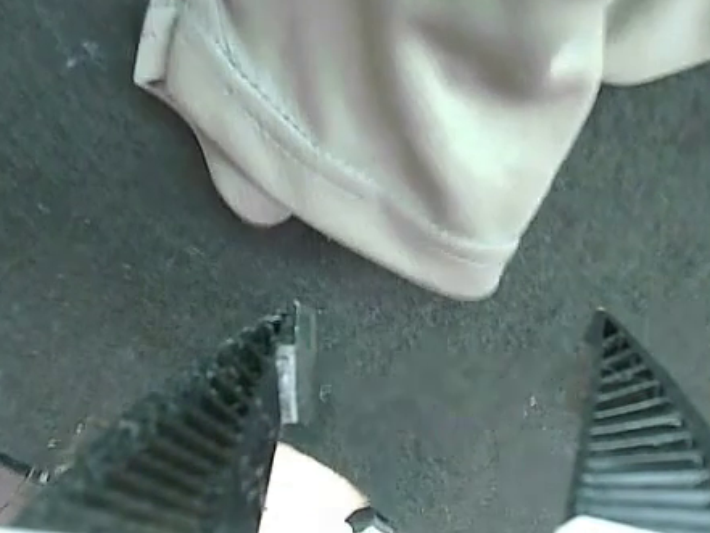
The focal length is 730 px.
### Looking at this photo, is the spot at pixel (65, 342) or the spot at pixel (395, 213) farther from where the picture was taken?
The spot at pixel (65, 342)

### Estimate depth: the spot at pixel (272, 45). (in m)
0.158 metres

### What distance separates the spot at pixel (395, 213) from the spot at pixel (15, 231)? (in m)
0.104 metres

